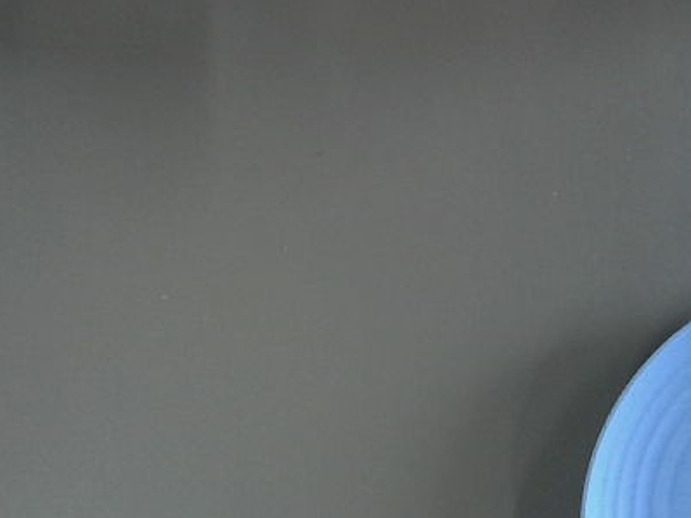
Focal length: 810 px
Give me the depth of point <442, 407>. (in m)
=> 0.367 metres, roughly.
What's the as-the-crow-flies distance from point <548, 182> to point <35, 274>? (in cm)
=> Roughly 24.1 centimetres.
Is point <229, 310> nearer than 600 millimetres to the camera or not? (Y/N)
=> Y
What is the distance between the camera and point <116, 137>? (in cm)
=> Looks like 37.6 centimetres.
